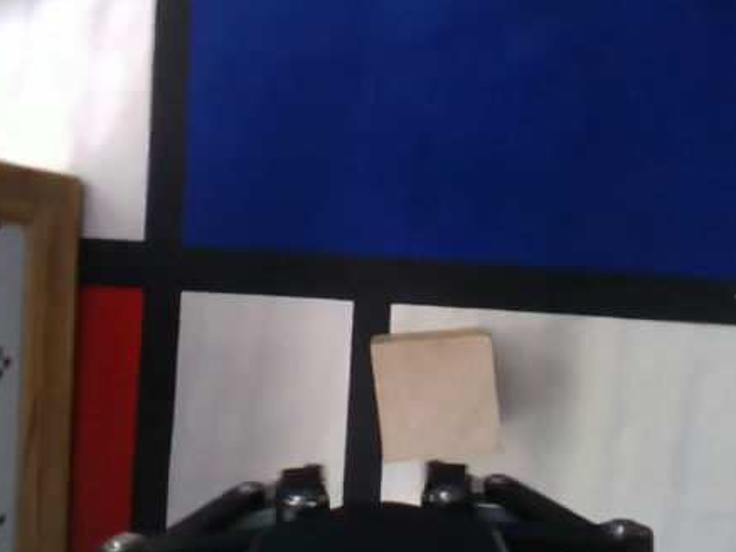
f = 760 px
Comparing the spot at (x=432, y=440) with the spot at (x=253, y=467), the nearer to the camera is the spot at (x=432, y=440).
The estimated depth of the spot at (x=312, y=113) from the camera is 42.7 cm.
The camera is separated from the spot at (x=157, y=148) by 43.0 cm.
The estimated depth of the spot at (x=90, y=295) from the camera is 43.1 cm.
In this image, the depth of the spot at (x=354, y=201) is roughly 42.6 cm.
